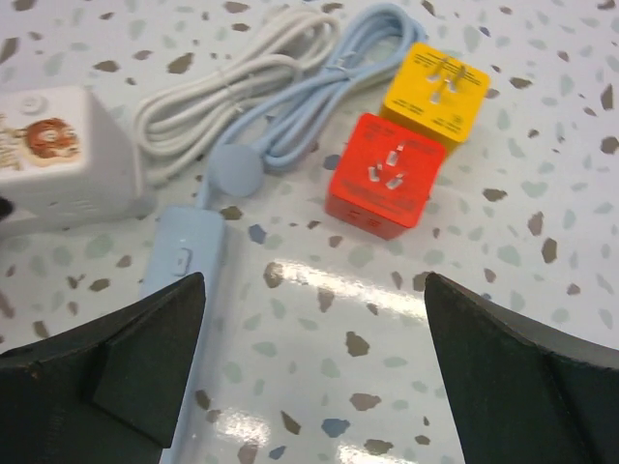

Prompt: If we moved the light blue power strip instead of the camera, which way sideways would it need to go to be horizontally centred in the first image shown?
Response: right

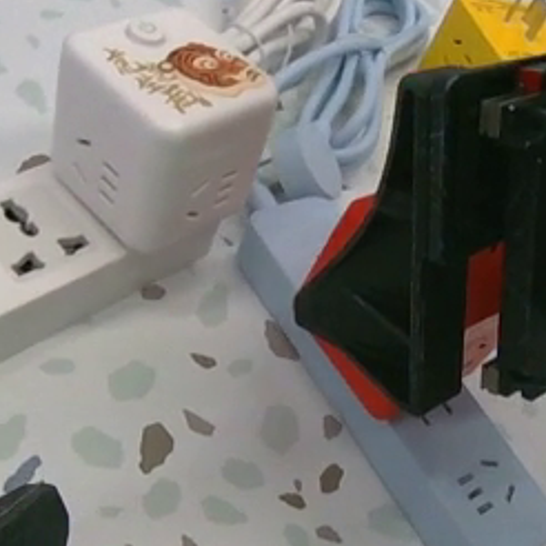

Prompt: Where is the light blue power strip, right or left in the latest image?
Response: right

